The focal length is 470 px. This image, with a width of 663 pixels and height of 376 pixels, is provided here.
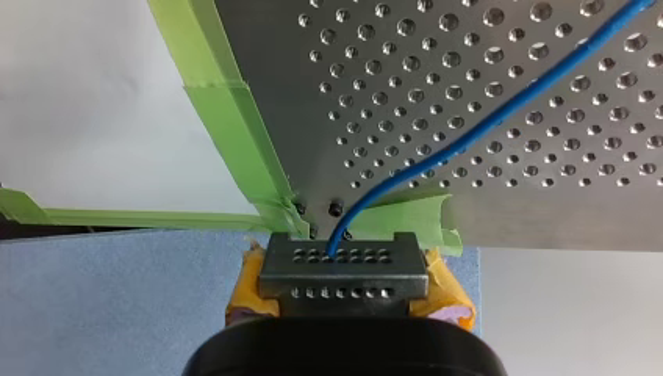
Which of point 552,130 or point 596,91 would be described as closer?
point 596,91

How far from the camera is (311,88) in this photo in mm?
277

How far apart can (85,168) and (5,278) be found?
21.2 cm

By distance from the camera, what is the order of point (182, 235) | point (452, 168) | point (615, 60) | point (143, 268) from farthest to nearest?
1. point (143, 268)
2. point (182, 235)
3. point (452, 168)
4. point (615, 60)

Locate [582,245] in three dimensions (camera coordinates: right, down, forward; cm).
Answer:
(17.3, 3.0, 32.9)

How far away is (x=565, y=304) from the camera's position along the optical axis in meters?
0.571

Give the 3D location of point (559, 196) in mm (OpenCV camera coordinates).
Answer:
(143, -3, 299)

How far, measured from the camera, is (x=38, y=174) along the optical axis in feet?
1.380

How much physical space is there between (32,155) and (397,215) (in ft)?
1.022

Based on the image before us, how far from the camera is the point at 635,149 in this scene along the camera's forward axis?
25.9 cm

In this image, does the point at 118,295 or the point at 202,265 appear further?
the point at 118,295

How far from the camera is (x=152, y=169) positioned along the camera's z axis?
1.233ft

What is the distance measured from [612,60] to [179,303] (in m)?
0.441

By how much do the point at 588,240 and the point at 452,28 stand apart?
0.186 m

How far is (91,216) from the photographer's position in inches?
18.10

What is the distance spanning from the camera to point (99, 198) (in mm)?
428

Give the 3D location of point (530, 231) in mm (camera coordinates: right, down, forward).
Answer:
(137, 21, 329)

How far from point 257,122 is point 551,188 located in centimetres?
19.1

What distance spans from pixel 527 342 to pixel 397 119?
515mm

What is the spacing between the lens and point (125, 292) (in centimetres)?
50.0

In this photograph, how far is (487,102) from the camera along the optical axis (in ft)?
0.845

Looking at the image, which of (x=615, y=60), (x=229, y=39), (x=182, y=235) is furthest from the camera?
(x=182, y=235)

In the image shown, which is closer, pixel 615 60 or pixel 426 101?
pixel 615 60
